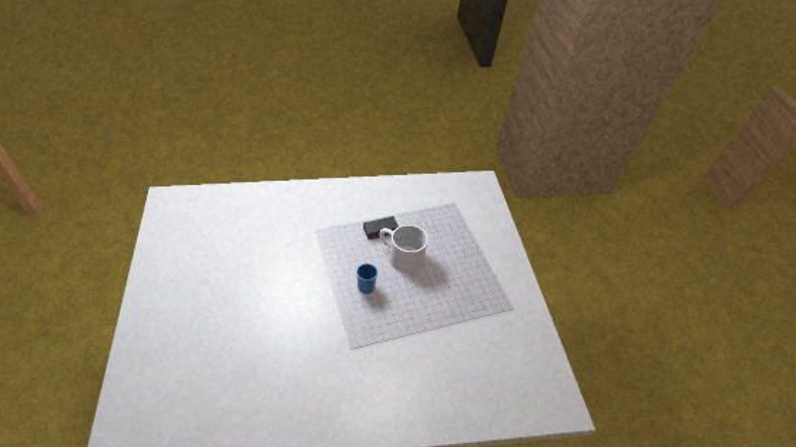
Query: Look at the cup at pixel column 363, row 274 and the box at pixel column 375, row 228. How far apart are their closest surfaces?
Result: 0.12 m
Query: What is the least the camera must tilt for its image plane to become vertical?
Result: 47 deg
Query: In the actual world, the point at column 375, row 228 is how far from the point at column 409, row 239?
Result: 0.09 m
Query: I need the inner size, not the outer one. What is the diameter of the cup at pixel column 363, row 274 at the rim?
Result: 0.04 m
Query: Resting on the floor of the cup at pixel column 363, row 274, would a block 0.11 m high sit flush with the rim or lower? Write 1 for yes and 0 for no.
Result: 0
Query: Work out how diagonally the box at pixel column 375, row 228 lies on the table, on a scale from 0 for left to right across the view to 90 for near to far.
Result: 21 deg
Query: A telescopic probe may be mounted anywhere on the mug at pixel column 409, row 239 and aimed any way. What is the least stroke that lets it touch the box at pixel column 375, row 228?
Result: 0.02 m
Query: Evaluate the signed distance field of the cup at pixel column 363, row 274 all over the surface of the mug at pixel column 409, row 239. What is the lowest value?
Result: 0.06 m
